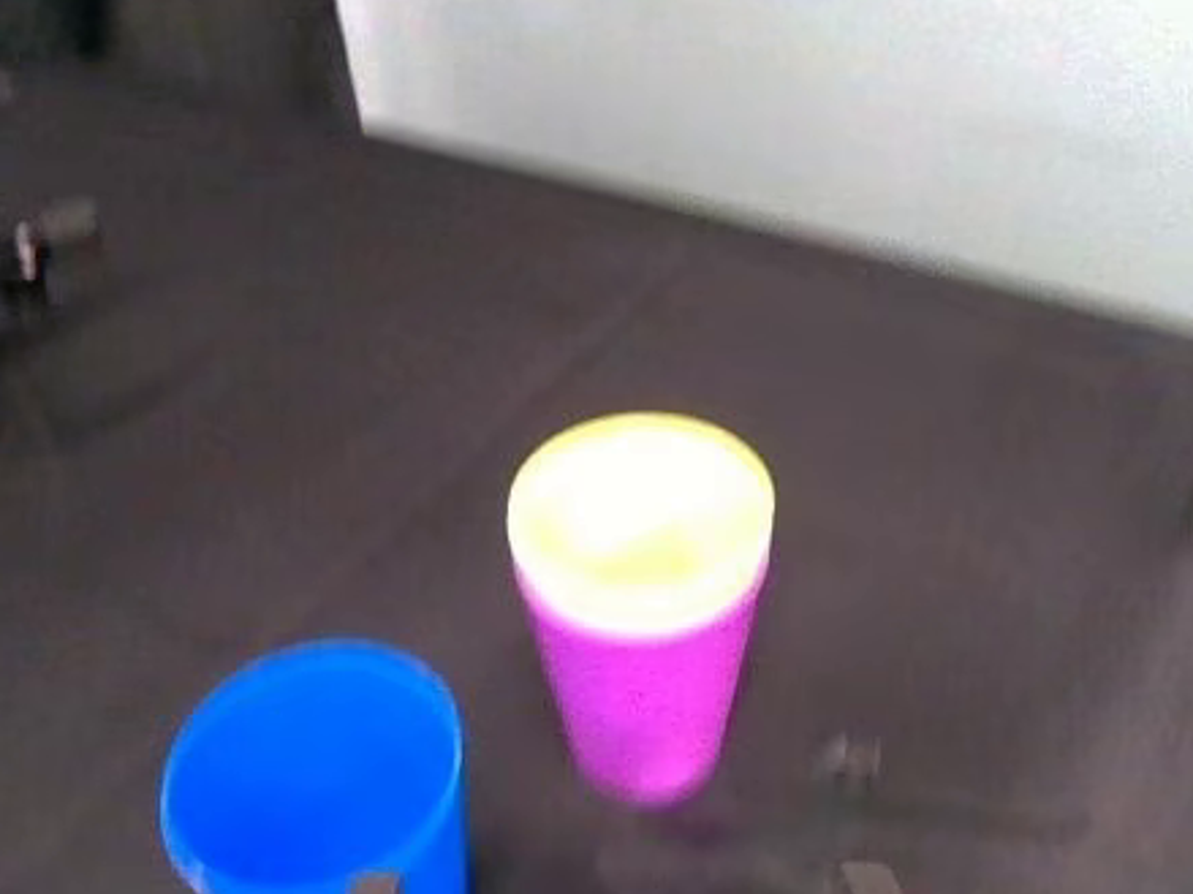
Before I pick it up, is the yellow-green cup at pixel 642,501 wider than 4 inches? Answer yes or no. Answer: No.
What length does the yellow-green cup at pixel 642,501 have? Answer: Around 4.0 inches.
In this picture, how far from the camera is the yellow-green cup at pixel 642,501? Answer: Around 10.4 inches.
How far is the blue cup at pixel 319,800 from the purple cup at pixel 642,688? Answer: Around 3.5 inches.
